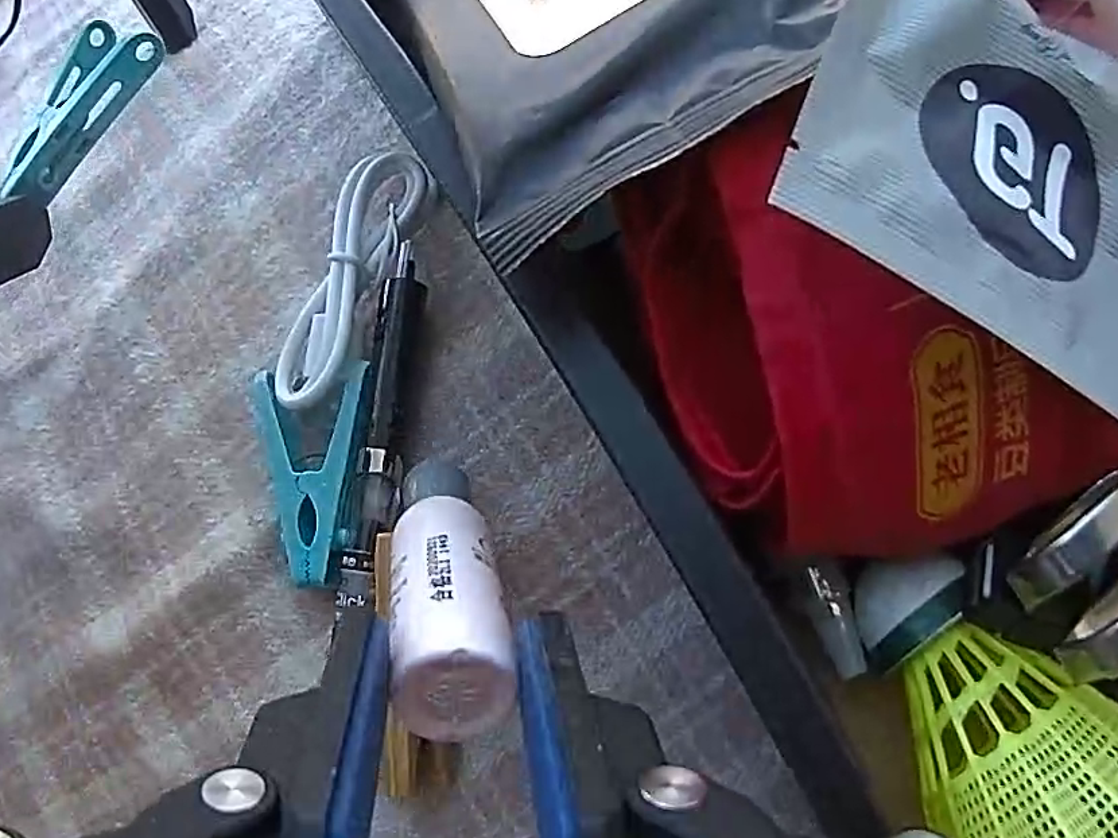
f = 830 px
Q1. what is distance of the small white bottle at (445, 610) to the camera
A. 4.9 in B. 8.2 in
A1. A.

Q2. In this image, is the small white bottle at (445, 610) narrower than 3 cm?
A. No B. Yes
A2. B.

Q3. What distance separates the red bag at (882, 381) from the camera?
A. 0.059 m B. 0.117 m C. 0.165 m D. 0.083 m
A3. B.

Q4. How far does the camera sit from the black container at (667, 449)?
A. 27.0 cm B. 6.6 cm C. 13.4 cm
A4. C.

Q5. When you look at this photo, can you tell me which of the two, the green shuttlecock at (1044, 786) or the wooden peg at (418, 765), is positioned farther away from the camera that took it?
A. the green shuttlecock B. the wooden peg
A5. B.

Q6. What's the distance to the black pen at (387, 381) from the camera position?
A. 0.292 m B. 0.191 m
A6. B.

